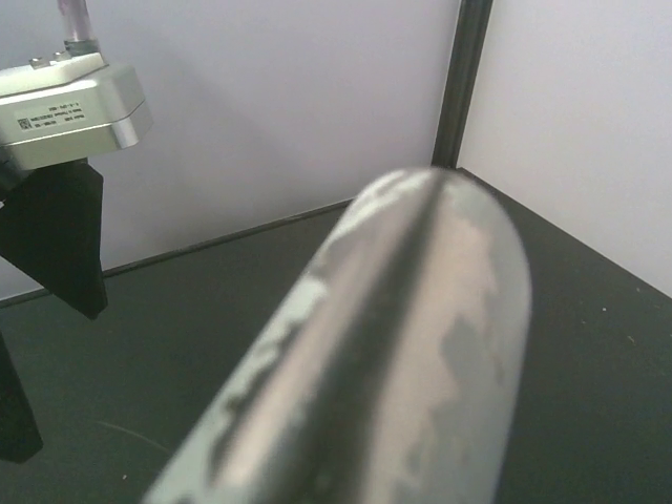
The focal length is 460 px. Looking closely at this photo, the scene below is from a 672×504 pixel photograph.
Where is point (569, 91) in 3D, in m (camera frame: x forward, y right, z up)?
(0.513, 0.272, 0.186)

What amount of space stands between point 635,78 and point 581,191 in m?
0.138

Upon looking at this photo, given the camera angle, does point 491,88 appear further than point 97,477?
Yes

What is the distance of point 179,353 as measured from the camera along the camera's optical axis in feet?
1.259

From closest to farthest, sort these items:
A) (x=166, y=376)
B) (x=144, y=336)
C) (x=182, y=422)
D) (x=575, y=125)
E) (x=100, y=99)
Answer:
(x=100, y=99) → (x=182, y=422) → (x=166, y=376) → (x=144, y=336) → (x=575, y=125)

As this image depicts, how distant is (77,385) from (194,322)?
100mm

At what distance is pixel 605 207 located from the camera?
516 millimetres

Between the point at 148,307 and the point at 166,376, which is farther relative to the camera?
the point at 148,307

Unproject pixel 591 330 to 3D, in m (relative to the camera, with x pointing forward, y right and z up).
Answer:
(0.421, 0.244, -0.075)

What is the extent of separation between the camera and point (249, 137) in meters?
0.535

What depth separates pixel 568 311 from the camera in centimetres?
44.1

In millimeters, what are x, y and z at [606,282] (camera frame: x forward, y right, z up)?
(477, 293, -34)

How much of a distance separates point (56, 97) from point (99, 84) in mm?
14

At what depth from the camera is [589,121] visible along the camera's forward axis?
502mm

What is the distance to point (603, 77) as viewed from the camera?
1.560 ft

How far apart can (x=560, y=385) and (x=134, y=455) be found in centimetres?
32.9

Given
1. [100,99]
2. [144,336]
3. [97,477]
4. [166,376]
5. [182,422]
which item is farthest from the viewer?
[144,336]

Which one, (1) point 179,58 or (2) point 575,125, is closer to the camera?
(1) point 179,58

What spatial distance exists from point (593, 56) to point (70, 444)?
0.598 metres

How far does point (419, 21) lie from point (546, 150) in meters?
0.229

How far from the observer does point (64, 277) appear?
235 millimetres

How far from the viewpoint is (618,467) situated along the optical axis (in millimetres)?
314

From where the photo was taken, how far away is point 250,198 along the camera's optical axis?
1.909ft
